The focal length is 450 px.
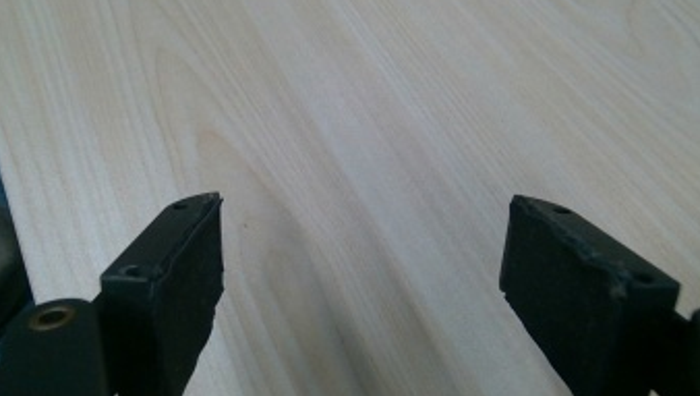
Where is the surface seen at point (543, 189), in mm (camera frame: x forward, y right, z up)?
(157, 65, 3)

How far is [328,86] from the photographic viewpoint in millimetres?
169

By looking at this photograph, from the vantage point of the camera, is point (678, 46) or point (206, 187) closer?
point (206, 187)

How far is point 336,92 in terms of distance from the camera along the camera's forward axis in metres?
0.17

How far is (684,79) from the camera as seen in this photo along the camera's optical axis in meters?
0.18

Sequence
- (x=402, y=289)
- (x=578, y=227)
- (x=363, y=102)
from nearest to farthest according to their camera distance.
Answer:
1. (x=578, y=227)
2. (x=402, y=289)
3. (x=363, y=102)

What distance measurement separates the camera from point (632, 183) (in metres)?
0.16

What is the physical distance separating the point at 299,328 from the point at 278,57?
10.2 centimetres

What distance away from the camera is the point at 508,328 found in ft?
0.45

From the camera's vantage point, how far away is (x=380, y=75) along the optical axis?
17.2cm

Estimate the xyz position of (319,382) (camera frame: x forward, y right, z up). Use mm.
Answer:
(130, -9, -53)

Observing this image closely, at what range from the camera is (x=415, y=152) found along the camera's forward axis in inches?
6.29

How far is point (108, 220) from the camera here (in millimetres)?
145

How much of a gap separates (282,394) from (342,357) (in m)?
0.02

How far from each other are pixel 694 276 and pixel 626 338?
0.336 feet

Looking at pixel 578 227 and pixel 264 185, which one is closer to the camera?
pixel 578 227

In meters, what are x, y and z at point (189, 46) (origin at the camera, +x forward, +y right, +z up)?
(0.174, -0.064, 0.060)

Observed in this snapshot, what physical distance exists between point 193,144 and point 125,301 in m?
0.10

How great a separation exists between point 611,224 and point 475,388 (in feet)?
0.23

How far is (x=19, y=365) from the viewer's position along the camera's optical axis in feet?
0.18

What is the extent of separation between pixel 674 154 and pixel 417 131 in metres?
0.09

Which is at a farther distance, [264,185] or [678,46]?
[678,46]

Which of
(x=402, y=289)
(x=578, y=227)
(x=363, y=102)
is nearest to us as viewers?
(x=578, y=227)
